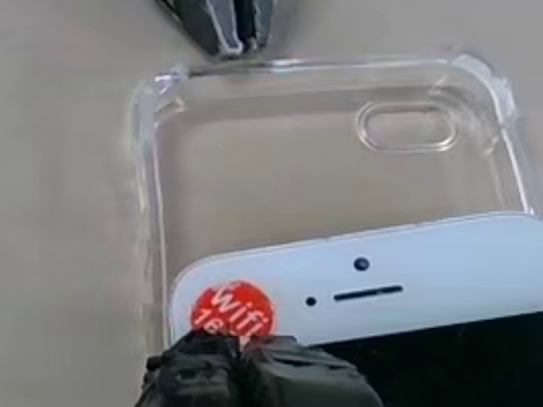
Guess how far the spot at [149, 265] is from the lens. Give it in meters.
~0.122 m
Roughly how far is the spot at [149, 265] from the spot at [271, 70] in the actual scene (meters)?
~0.041 m
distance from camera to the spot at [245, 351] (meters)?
~0.097 m
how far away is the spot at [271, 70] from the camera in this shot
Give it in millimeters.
~140 mm
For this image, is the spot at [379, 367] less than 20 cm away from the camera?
yes
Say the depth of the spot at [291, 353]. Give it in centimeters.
~9.3 cm
